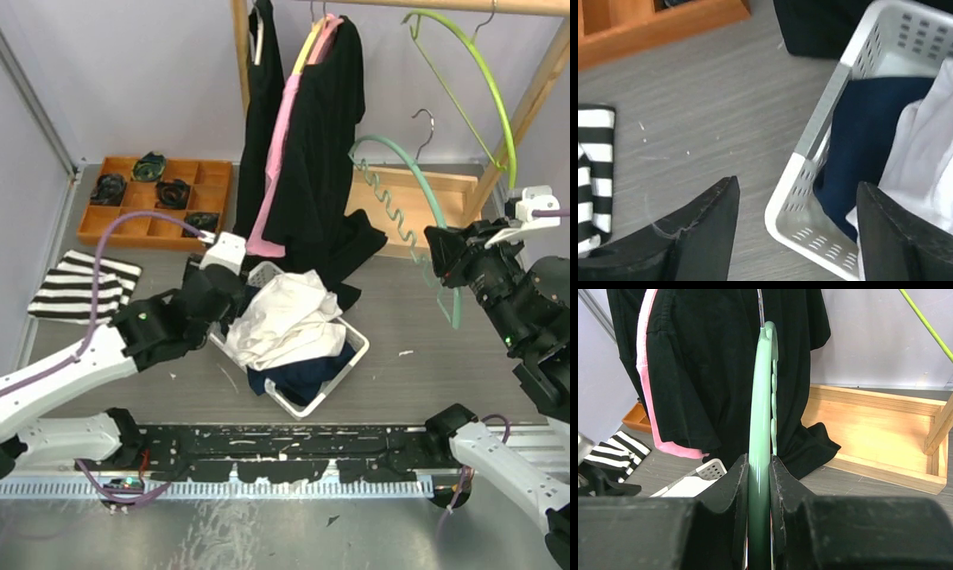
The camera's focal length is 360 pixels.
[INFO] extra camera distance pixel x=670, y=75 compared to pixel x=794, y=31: 5.8 centimeters.
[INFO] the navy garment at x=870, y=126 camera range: 28.1 centimeters.
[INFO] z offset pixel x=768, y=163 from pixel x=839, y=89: 9.5 centimeters.
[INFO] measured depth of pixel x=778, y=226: 27.4 centimeters.
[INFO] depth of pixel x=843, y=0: 32.0 centimeters.
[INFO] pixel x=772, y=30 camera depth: 39.2 centimeters.
